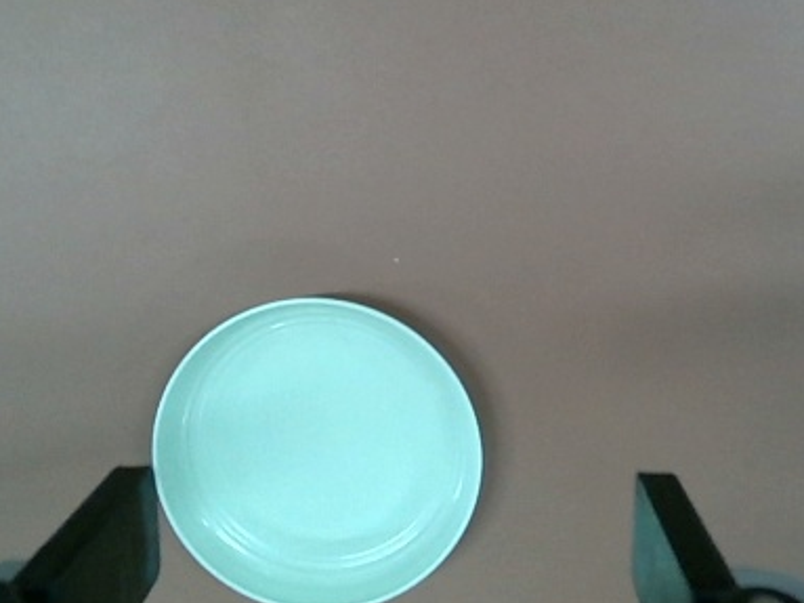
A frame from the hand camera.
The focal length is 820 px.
The blue plate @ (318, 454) is located 369mm from the end effector's fingertips.
